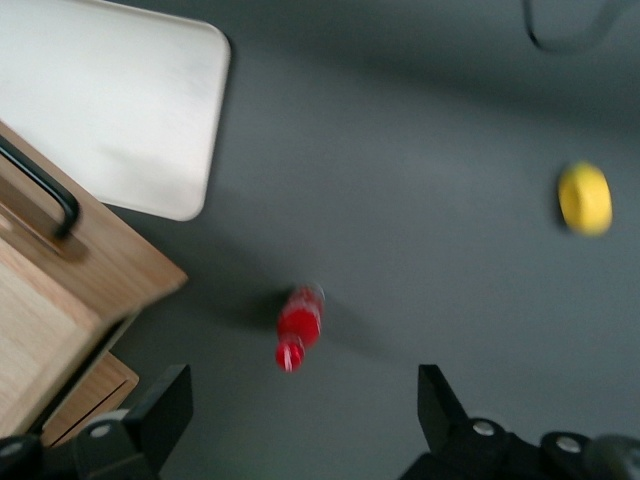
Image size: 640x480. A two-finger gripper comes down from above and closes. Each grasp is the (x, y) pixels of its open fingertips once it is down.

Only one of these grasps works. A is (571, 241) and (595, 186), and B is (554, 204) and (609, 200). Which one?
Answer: B

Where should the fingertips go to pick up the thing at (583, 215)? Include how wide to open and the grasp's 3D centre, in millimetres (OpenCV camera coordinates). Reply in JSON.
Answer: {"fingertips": [[572, 231], [592, 165]], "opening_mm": 90, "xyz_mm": [343, -55, 507]}

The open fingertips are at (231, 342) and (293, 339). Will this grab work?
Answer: No

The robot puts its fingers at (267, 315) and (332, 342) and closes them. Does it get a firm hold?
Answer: No

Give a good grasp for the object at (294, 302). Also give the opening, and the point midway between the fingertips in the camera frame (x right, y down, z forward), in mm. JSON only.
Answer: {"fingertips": [[272, 332], [315, 346]], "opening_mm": 50, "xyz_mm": [-33, 107, 418]}

